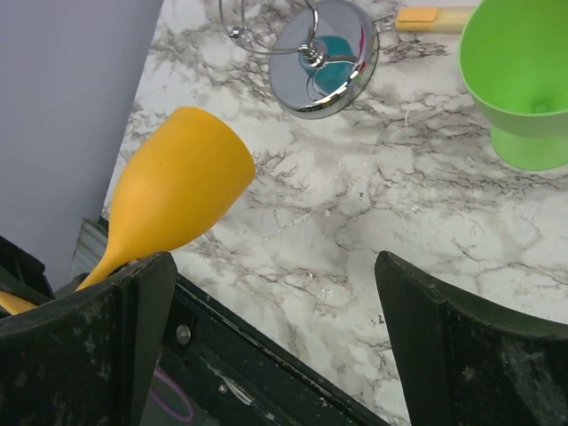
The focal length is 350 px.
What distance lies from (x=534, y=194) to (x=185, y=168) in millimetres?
296

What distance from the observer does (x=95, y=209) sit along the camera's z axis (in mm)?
742

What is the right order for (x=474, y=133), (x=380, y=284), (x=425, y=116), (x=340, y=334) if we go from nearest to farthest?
(x=380, y=284) → (x=474, y=133) → (x=425, y=116) → (x=340, y=334)

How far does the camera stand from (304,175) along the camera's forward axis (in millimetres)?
439

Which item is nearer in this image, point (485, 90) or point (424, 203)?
point (485, 90)

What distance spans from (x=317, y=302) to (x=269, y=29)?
384 mm

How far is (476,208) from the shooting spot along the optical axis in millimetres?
328

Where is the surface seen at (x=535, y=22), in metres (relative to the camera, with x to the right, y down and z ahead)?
(0.150, -0.117, 0.208)

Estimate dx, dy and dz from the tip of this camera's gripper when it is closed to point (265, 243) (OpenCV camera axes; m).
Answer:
(-0.022, 0.018, 0.314)

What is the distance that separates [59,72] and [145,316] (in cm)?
66.7

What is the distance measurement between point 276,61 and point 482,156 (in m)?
0.28

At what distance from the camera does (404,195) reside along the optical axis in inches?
14.47

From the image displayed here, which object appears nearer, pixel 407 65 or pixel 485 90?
pixel 485 90

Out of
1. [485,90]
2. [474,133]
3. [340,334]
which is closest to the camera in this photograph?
[485,90]

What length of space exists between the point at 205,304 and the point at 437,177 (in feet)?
1.19

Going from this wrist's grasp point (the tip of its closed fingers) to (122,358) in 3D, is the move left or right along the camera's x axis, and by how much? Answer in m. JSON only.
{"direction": "left", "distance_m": 0.043}

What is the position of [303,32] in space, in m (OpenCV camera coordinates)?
(0.021, -0.231, 0.436)

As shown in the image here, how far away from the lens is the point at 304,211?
0.43 metres

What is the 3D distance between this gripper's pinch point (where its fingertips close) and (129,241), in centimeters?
12.4

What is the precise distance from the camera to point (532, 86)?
0.25 metres

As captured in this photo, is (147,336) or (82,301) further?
(147,336)

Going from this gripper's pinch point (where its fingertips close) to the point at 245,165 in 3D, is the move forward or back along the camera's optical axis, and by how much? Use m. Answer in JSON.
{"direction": "forward", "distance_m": 0.110}

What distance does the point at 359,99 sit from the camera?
16.03 inches

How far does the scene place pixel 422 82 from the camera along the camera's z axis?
368 millimetres

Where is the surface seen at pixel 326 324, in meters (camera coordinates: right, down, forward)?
(0.046, 0.126, 0.402)

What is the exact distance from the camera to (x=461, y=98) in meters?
0.34

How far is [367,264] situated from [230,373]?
24.9 cm
